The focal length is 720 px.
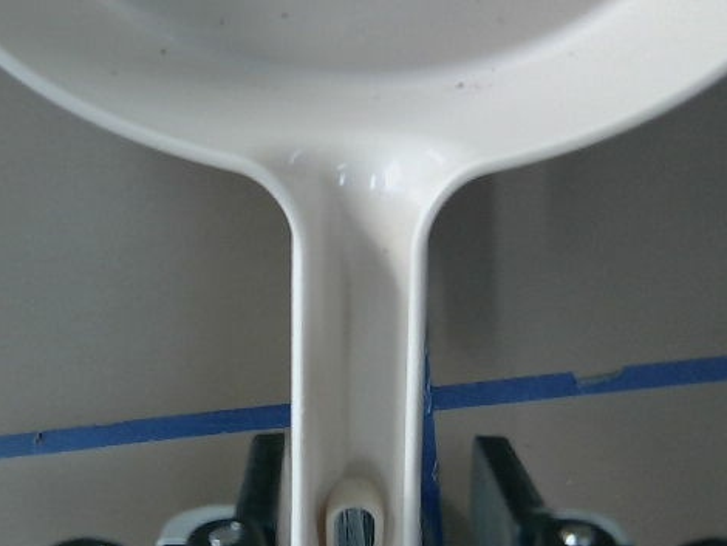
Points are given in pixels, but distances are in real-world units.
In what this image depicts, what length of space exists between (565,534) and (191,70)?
0.14 m

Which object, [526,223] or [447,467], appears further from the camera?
[447,467]

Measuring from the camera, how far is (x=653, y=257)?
230 millimetres

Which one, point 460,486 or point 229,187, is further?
point 460,486

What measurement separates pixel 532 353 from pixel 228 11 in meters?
0.14

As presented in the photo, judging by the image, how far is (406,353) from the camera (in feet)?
0.53

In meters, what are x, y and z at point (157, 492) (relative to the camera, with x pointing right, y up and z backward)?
(-0.075, -0.079, -0.252)

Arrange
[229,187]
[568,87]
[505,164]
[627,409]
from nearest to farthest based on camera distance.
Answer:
1. [505,164]
2. [568,87]
3. [229,187]
4. [627,409]

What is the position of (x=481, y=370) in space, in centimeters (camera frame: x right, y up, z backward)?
(3.9, -3.3, -24.0)

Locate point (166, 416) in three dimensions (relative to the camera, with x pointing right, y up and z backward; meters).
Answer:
(-0.068, -0.050, -0.242)

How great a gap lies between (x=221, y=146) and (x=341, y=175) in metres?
0.03

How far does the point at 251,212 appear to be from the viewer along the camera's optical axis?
8.70 inches

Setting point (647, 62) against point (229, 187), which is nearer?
point (647, 62)

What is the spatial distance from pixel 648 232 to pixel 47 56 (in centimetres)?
17.7

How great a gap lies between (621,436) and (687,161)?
0.309 ft

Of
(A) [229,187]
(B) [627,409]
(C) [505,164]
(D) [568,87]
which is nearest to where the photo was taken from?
(C) [505,164]

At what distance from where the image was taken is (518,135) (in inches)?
6.58

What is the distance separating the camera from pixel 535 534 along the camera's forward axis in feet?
0.34

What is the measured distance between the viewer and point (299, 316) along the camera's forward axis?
157mm

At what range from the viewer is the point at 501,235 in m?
0.23

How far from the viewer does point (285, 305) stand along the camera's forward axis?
23.1 cm

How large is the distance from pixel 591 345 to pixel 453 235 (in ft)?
0.20

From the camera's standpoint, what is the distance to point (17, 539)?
10.14 inches
